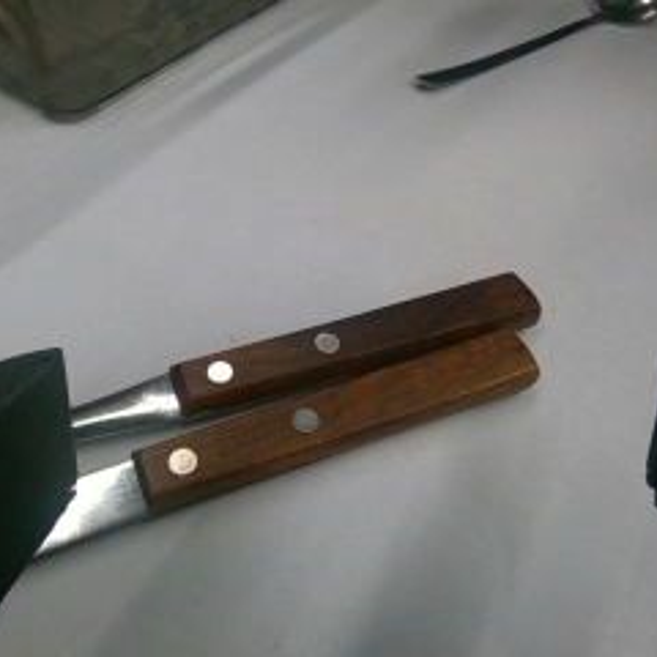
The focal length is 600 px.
<question>What would a ruler say the wooden handle seen at (321, 422) is, lengthwise?</question>
<answer>98 mm</answer>
<question>What's the actual width across the wooden handle seen at (321, 422)?</question>
<answer>14 mm</answer>
<question>Report the depth value at the blade seen at (108, 505).</question>
<answer>122 mm</answer>
<question>Give me the depth of the fork seen at (245, 376).</question>
<answer>138 mm</answer>
